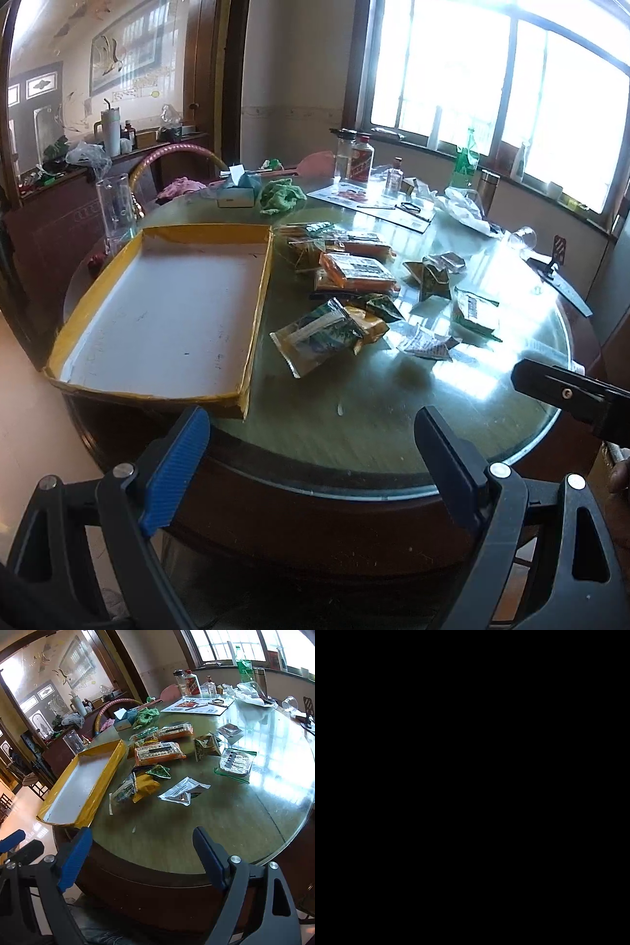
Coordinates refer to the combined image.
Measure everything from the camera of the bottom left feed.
**I need the actual distance from the silver packet at (183, 791) to the olive pouch at (206, 748), not the on-screen one. In centimeters, please. Spell it out.**
Twelve centimetres.

**Let me know the depth of the olive pouch at (206, 748). In centimeters, please. Spell it out.**
Thirty-one centimetres.

**Distance from point (126, 897) to point (205, 861)? In centimeters, please. Spell it out.**
Twenty-one centimetres.

**Quick one: depth of the silver packet at (183, 791)? In centimeters, please. Spell it out.**
Twenty-eight centimetres.

**point (186, 731) or point (38, 727) nearer to camera**
Point (186, 731).

**Which is the more faraway one, point (135, 894) or point (43, 725)?**
Point (43, 725).

